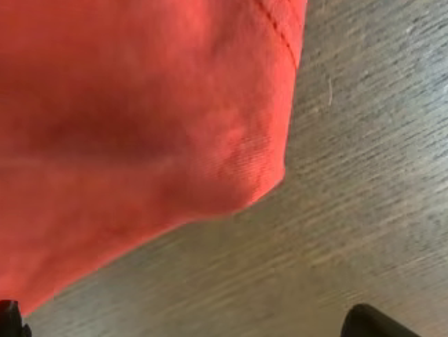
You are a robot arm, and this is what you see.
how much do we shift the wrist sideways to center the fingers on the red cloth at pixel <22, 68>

About 4.5 centimetres left.

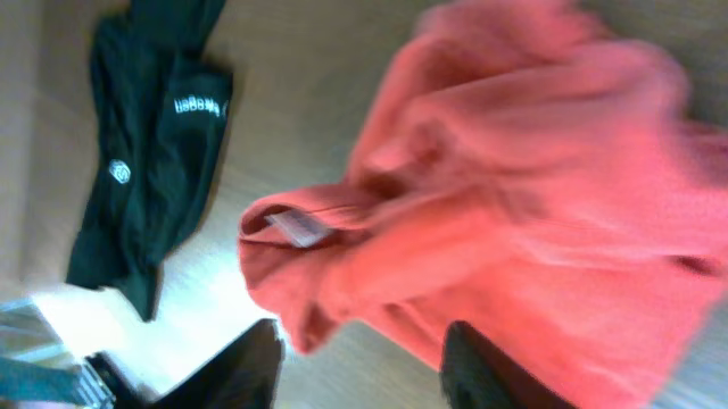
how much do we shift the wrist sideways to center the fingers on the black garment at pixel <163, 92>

About 21.7 centimetres left.

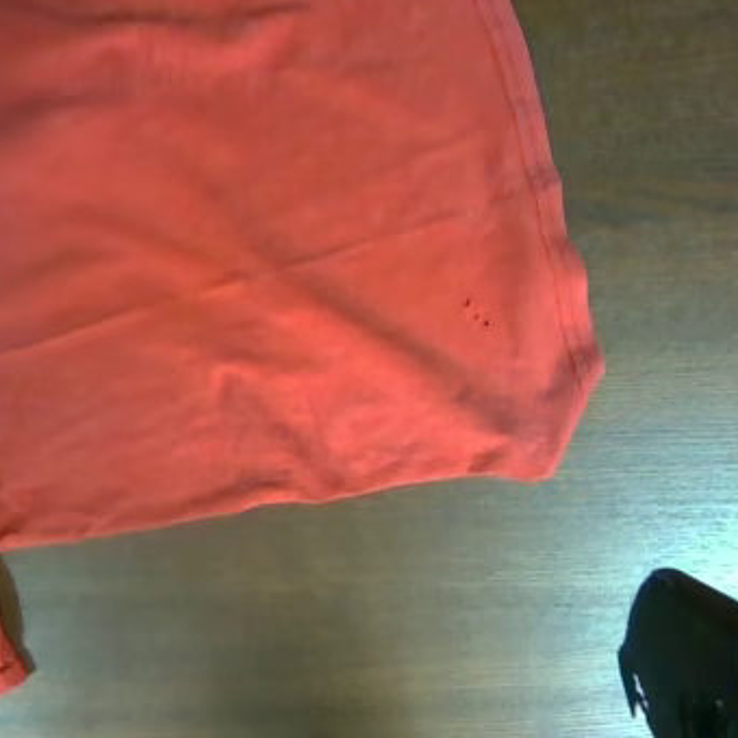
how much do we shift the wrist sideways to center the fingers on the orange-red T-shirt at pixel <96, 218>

About 11.1 centimetres left.

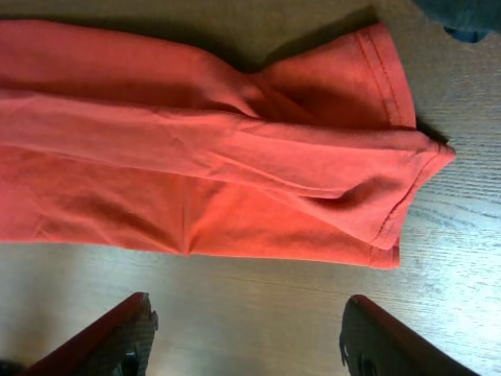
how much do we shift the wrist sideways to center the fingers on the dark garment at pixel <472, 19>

About 9.1 centimetres right.

